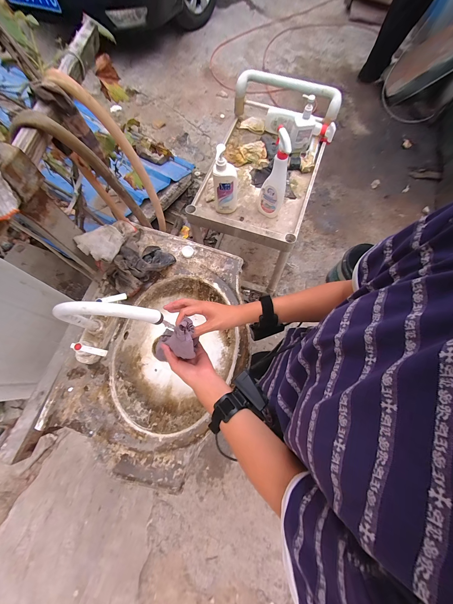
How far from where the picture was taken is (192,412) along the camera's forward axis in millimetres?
578

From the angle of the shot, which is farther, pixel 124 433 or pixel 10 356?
pixel 10 356

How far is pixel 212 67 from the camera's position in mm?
1944

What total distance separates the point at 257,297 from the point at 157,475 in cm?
103.3

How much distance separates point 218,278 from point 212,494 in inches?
44.87

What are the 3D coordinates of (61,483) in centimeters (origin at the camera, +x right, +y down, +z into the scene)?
(-77.2, 85.1, 106.9)

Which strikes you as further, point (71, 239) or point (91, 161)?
point (71, 239)

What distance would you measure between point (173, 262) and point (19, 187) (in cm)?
33.7

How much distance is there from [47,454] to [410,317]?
1.648m

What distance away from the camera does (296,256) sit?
1.475m

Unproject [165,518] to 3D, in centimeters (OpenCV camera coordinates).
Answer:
(-29.3, 104.1, 109.7)

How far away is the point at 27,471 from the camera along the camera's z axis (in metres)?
1.148

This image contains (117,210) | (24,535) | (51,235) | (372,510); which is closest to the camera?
(372,510)

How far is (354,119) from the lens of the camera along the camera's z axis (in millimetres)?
1799

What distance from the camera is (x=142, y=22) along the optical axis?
5.555 feet

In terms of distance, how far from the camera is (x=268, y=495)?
309 millimetres

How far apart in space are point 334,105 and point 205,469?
1.758 m

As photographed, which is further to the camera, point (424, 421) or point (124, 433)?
point (124, 433)

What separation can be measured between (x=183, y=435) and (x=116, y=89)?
107.2cm

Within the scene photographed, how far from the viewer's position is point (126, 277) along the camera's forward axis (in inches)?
22.43

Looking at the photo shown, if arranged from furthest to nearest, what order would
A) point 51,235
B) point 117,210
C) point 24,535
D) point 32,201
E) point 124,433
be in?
point 24,535 → point 117,210 → point 124,433 → point 51,235 → point 32,201

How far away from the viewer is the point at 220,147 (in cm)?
68.6

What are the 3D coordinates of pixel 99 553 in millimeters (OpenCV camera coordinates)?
(-558, 1104, 1001)
